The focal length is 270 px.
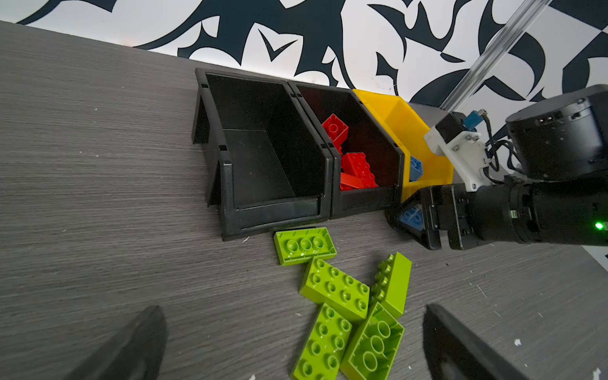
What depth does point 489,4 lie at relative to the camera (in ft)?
2.04

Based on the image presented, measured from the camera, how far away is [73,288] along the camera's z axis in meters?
0.20

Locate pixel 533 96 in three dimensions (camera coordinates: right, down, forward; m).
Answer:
(0.556, -0.215, 0.664)

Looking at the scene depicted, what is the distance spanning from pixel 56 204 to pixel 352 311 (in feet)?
0.93

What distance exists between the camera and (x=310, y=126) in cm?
31.0

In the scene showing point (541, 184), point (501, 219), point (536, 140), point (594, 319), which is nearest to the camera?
point (536, 140)

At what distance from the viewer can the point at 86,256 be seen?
21.2 cm

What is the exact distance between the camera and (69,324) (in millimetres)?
184

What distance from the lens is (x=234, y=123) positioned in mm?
365

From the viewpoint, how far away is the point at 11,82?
28.0 centimetres

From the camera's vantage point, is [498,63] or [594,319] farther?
[498,63]

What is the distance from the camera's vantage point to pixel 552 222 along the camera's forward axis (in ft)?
0.82

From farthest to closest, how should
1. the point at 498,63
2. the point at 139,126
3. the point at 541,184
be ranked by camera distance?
the point at 498,63
the point at 139,126
the point at 541,184

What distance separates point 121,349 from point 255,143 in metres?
0.32

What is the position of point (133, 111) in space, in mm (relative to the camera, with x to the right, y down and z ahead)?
(-220, -95, 325)

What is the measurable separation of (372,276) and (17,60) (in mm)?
497

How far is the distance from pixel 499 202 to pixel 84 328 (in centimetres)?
37.0

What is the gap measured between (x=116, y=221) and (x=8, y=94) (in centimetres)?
19.9

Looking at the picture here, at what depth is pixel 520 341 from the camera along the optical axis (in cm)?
34.9

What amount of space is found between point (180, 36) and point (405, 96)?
587mm

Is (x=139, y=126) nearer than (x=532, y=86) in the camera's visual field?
Yes

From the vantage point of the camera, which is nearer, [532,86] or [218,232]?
[218,232]

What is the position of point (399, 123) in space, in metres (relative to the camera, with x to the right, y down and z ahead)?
(0.170, -0.114, 0.483)
